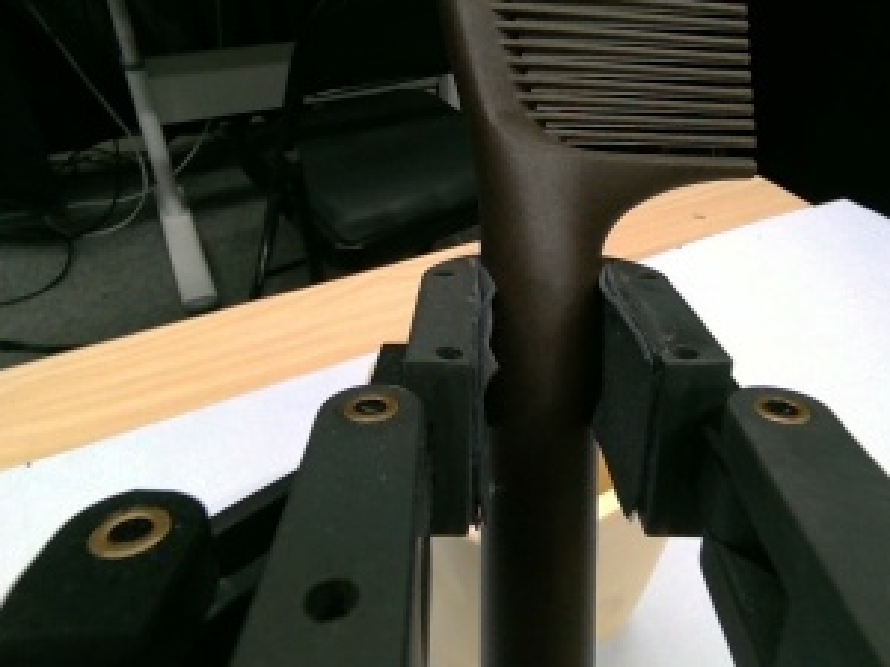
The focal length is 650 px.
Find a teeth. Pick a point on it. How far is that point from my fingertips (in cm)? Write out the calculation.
Where the fingertips would meet: at (553, 322), depth ≈ 11.2 cm
Teeth: at (624, 28), depth ≈ 10.8 cm
Forward = object depth - fingertip depth = 10.8 - 11.2 = -0.4 cm
Right of the fingertips ≈ 1.2 cm
Down from the fingertips ≈ -5.0 cm
Straight-line distance = √(forward² + right² + down²) = √((-0.4)² + 1.2² + (-5.0)²) = 5.2 cm
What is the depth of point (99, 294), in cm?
139.0
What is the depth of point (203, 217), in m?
1.641
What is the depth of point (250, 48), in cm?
149.8
